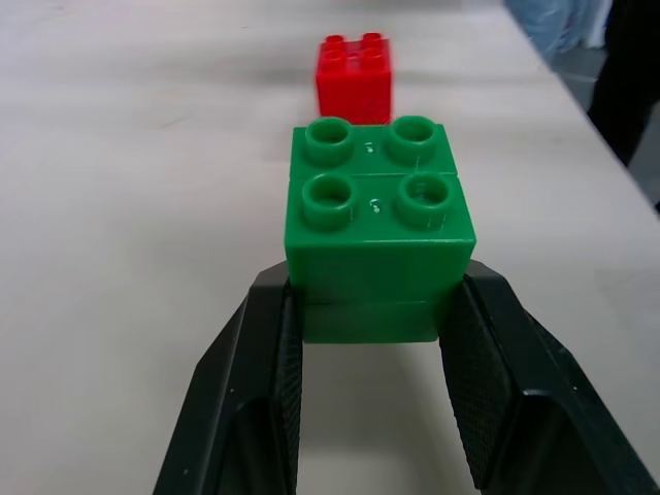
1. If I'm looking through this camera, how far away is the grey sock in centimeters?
not in frame
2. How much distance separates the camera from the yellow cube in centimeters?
no yellow cube in view
